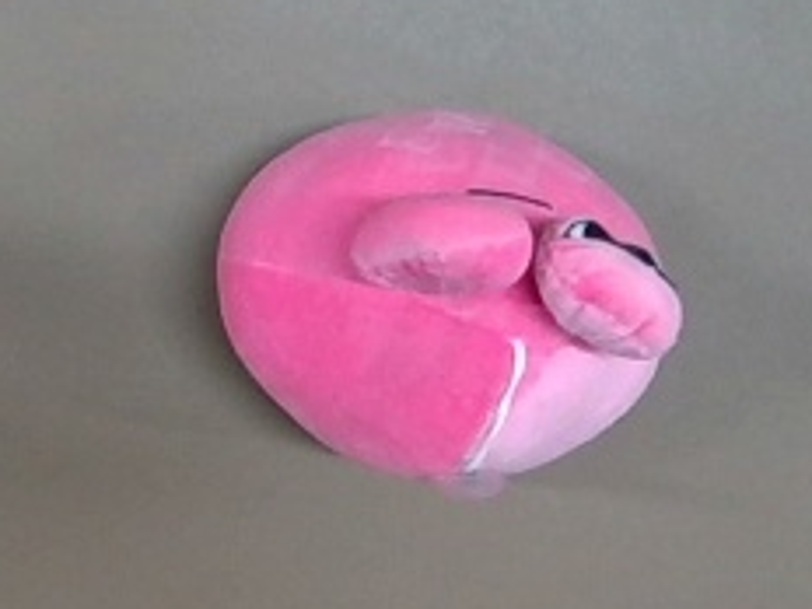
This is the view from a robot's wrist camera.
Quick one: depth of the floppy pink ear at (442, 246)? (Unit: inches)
17.8

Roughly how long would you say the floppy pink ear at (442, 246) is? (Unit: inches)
2.4

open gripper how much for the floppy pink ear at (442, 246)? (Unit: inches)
1.3

